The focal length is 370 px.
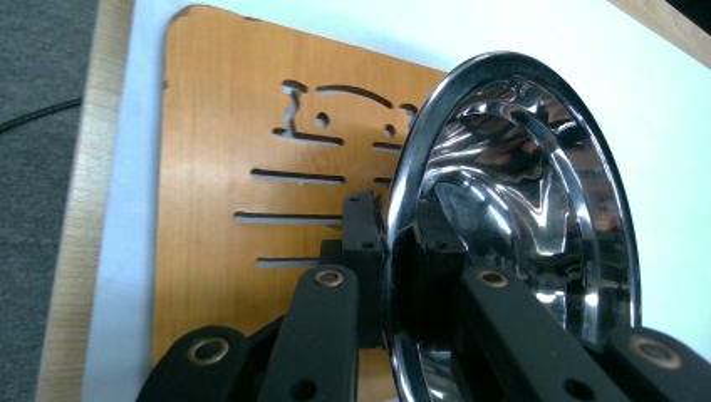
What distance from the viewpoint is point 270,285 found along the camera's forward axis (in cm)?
12.2

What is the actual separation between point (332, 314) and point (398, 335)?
1.07 inches

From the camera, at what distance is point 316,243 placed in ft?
0.430

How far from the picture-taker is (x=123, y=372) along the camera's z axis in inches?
4.08

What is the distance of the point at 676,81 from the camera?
1.102 ft

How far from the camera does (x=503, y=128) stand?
0.162m

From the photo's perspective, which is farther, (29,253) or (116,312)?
(29,253)

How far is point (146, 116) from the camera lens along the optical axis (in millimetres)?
116

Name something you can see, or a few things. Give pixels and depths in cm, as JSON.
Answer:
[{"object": "bowl", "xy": [518, 218], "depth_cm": 17.3}, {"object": "slotted board", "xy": [227, 201], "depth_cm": 11.9}]

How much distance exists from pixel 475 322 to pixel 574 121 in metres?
0.137

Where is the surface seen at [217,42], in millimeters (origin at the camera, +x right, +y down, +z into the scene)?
(-48, -55, 126)

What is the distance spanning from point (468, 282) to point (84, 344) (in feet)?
0.388

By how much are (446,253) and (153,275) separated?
88 mm

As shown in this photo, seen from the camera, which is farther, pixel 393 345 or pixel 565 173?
pixel 565 173

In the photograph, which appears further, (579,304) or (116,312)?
(579,304)

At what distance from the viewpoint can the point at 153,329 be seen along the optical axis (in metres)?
0.106

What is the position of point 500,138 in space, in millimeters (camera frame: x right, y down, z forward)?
(65, -29, 164)

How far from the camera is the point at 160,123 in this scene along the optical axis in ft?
0.385
